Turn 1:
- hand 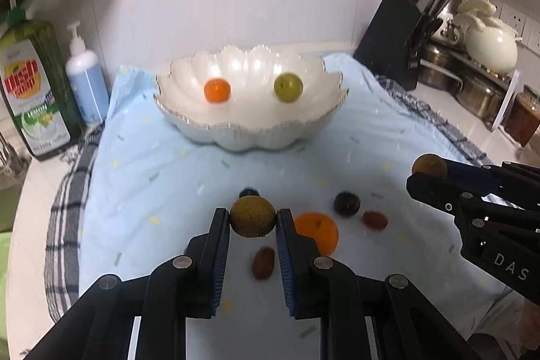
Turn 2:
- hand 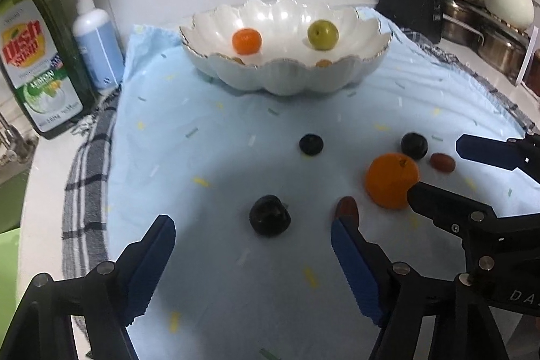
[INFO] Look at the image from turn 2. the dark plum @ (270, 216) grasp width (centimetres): 2.7
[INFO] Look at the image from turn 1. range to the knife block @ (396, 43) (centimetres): 44.0
